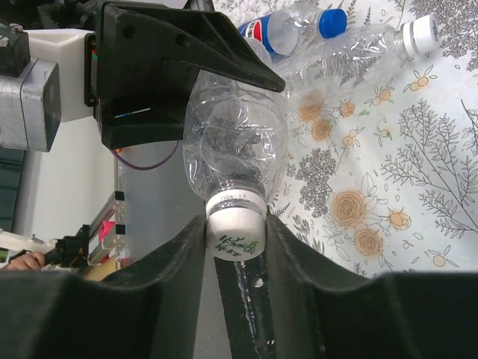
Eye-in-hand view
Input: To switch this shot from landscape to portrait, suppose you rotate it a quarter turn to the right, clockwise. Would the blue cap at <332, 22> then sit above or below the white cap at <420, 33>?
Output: Above.
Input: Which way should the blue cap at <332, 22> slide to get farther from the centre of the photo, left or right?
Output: Right.
